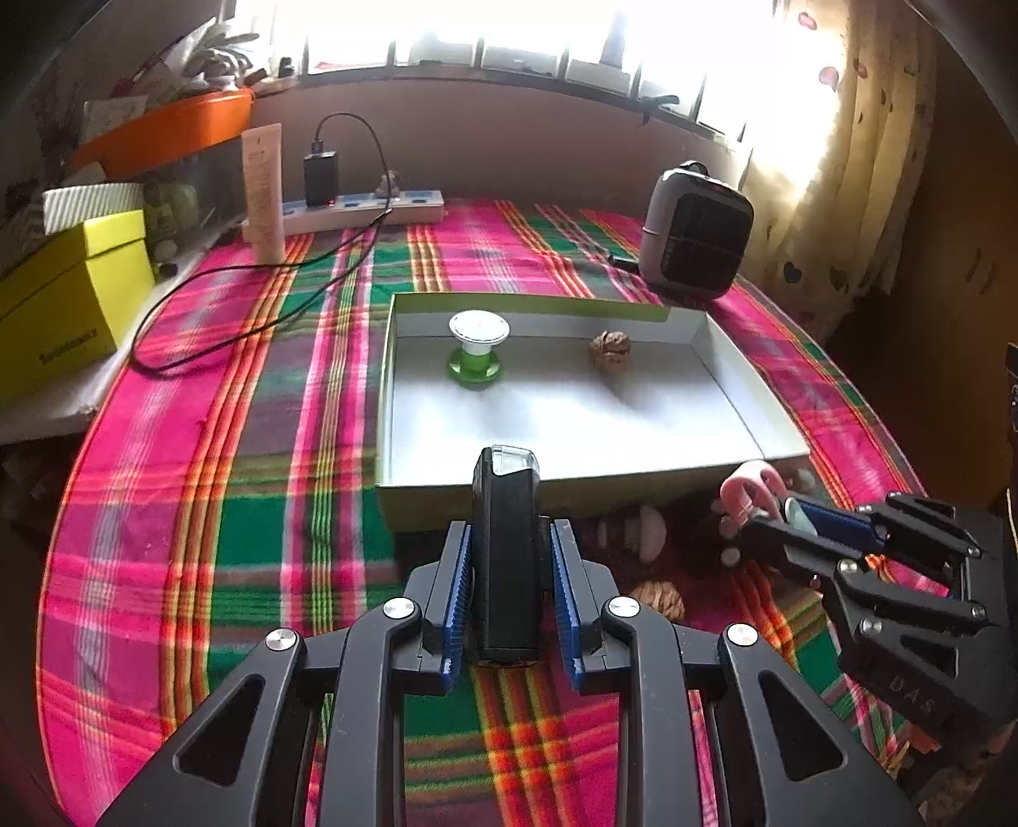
Prompt: I need the 3D location of the walnut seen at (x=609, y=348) in the camera's coordinate frame (x right, y forward, z up). What is it in centimeters?
Response: (6.5, 24.1, 5.3)

